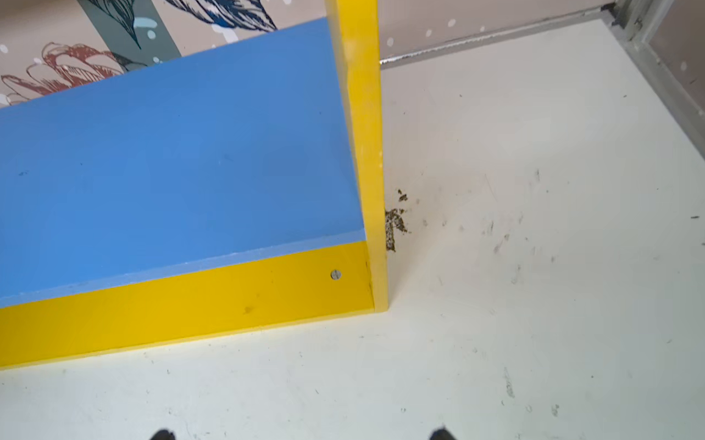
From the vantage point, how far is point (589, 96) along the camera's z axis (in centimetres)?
43.6

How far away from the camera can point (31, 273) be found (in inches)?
8.95

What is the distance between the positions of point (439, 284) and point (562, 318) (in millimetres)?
97

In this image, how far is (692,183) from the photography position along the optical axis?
374 millimetres

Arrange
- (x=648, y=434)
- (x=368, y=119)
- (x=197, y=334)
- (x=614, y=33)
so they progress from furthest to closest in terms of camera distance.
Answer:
(x=614, y=33)
(x=197, y=334)
(x=648, y=434)
(x=368, y=119)

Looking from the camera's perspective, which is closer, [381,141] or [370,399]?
[381,141]

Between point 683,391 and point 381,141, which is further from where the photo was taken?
point 683,391

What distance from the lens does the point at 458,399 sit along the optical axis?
0.302 meters

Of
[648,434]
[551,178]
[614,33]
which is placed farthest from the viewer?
[614,33]

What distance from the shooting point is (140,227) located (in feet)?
0.774

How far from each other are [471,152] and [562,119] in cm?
9.7

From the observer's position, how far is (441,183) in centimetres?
40.2

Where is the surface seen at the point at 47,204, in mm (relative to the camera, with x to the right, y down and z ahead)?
(-235, -11, 256)

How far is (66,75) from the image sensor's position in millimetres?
471

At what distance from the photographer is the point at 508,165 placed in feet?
1.325

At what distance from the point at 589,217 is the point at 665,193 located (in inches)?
2.62

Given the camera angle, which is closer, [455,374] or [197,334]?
[455,374]

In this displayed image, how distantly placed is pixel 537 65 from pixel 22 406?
0.654m

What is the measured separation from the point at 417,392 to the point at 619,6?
509 millimetres

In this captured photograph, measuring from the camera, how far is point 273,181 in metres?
0.243

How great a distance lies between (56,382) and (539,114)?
0.568 metres

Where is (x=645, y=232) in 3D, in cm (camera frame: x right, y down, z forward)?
(24.7, 1.2, 35.6)

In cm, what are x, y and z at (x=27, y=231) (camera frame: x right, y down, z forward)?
(-24.3, 0.8, 24.6)
